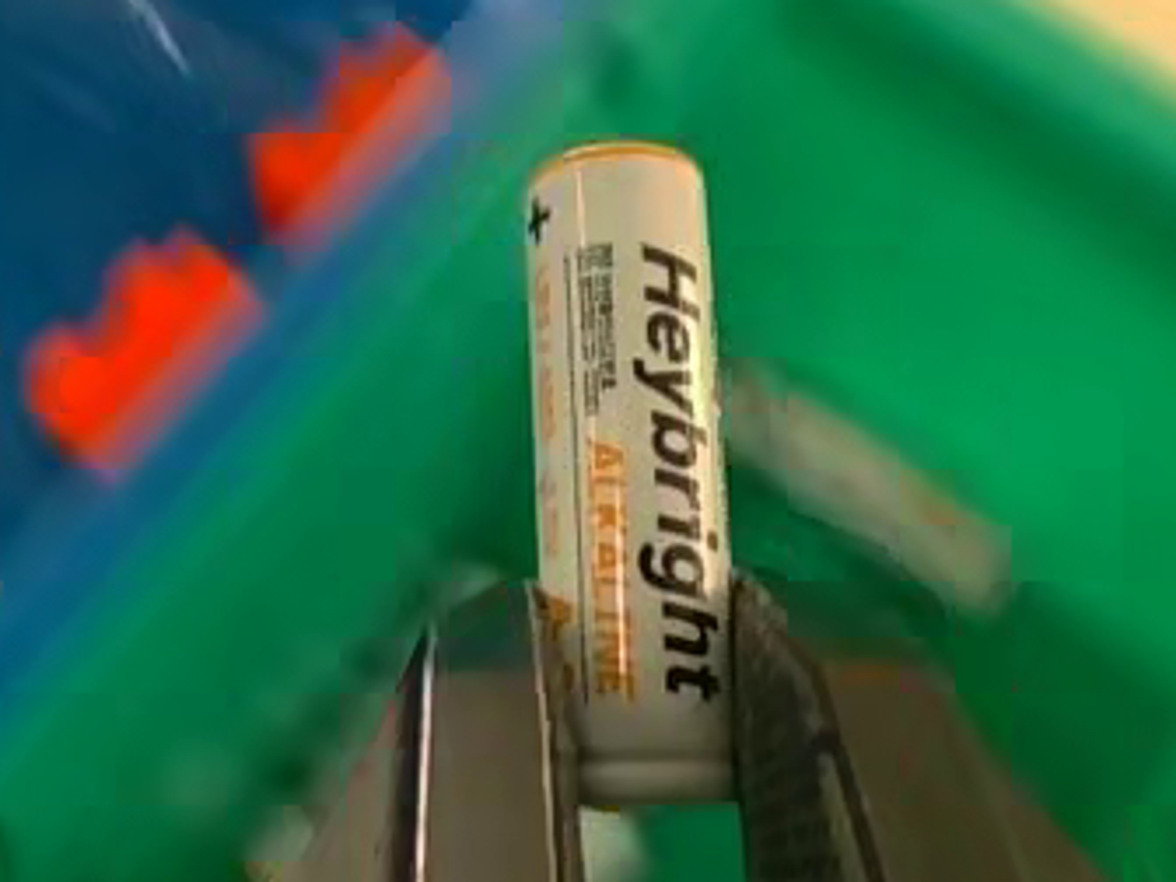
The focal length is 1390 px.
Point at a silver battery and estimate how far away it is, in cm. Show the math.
Pixel: (624, 474)
Opposite edges: (537, 478), (722, 472)
Apparent size = √((722 - 537)² + (478 - 472)²) = 185 px
True size ≈ 1.4 cm
Distance from the camera = focal length · true size / apparent size = 1390 · 1.4 / 185 = 10.5 cm
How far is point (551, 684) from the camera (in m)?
0.080
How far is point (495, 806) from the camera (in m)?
0.069
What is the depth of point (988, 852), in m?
0.065
